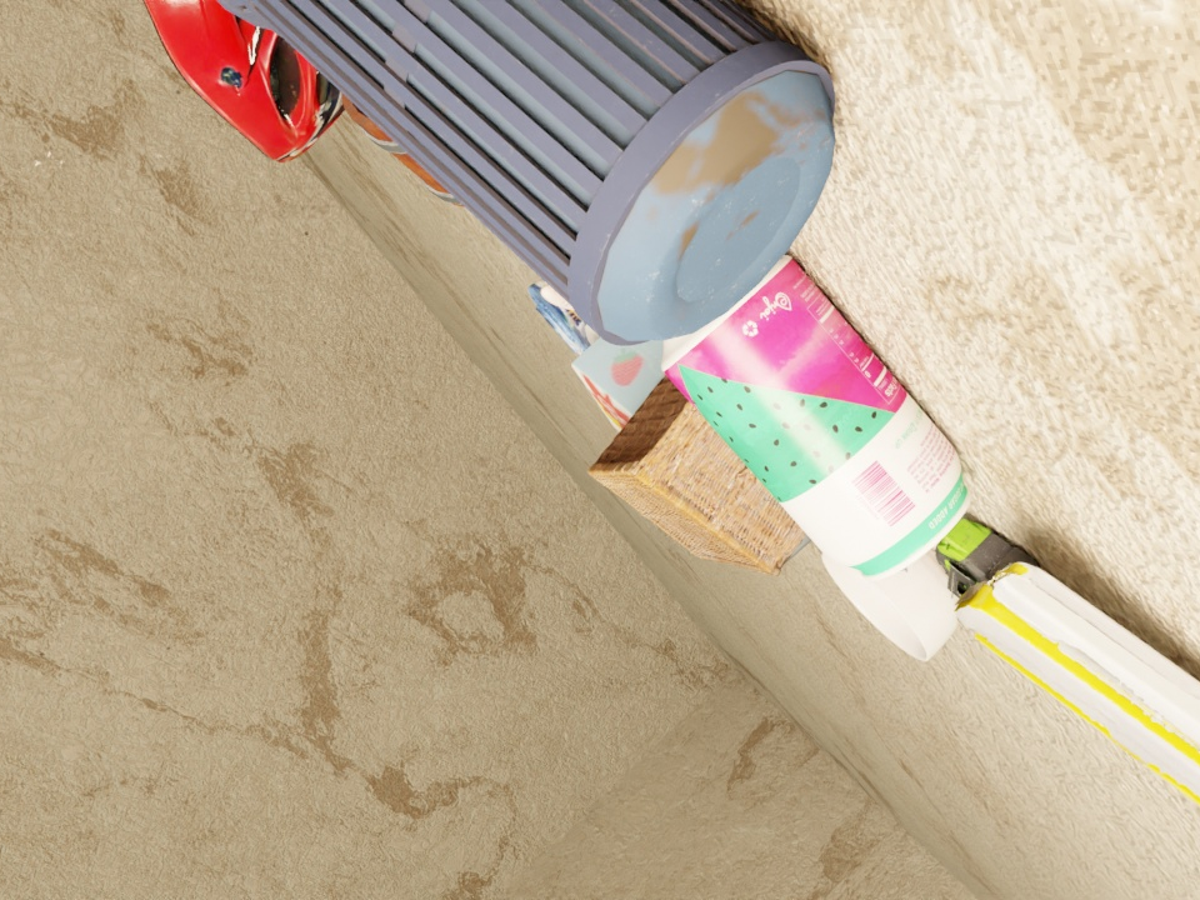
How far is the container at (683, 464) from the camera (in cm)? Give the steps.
Edges: (625, 424), (792, 557)
Real size ≈ 14.5 cm
Size in pixels = √((792 - 625)² + (557 - 424)²) = 213 px
Focal length ≈ 1150 px
Distance = focal length · real size / size in pixels = 1150 · 14.5 / 213 = 78.3 cm
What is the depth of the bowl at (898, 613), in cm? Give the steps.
Edges: (822, 554), (928, 660)
Real size ≈ 10.5 cm
Size in pixels = √((928 - 822)² + (660 - 554)²) = 150 px
Distance = focal length · real size / size in pixels = 1150 · 10.5 / 150 = 80.5 cm
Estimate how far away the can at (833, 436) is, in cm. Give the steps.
Edges: (730, 311), (933, 548)
Real size ≈ 16.3 cm
Size in pixels = √((933 - 730)² + (548 - 311)²) = 312 px
Distance = focal length · real size / size in pixels = 1150 · 16.3 / 312 = 60.1 cm
